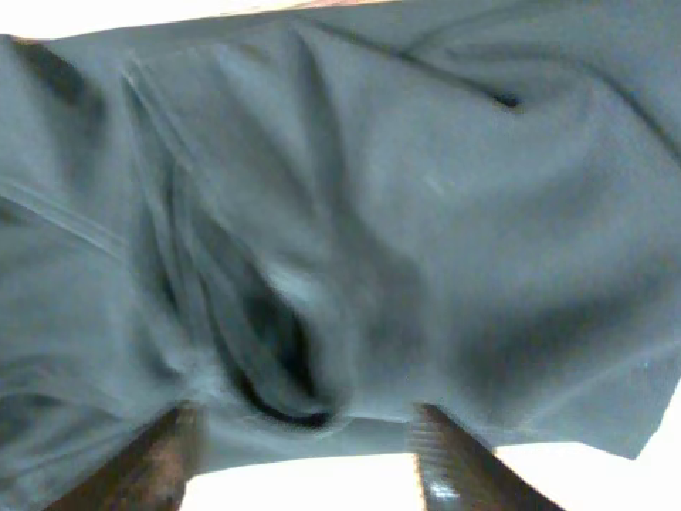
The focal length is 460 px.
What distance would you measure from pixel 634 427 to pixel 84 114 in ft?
0.916

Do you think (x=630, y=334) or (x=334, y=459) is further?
(x=334, y=459)

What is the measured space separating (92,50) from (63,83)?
0.020 m

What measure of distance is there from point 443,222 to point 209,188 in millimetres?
100

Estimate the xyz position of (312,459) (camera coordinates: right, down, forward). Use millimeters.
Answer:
(-15, 105, 236)

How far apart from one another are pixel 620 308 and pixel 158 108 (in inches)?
8.18

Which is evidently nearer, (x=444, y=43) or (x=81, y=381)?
(x=444, y=43)

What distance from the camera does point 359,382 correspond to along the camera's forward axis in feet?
0.697

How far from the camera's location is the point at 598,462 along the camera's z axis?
0.727 feet

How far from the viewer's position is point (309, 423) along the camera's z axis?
8.60 inches

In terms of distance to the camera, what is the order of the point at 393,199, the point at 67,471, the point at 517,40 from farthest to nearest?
the point at 67,471
the point at 393,199
the point at 517,40

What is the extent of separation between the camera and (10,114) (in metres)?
0.193

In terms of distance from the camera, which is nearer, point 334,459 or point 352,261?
point 352,261

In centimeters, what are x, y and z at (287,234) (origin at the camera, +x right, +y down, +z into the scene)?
(-2.3, -0.9, 20.0)

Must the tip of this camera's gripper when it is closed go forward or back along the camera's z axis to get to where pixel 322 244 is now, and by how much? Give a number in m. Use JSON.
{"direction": "forward", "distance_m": 0.107}

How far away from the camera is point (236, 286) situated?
20.7 cm

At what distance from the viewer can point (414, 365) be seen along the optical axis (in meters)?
0.212

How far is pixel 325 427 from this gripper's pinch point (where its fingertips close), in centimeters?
13.4

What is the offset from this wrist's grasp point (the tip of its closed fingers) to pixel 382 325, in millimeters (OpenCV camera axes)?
(26, -3, 114)

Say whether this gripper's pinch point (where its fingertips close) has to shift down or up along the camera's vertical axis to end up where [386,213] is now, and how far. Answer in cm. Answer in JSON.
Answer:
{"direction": "up", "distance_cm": 5.2}

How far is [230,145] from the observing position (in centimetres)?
19.0

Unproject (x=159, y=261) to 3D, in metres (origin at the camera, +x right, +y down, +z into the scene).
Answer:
(-0.084, 0.003, 0.207)

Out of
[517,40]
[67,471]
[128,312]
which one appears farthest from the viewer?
[67,471]

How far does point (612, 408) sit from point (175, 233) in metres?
0.208

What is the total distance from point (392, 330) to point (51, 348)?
17.4cm

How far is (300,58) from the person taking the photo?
175mm

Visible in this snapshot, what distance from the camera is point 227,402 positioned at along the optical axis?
217mm
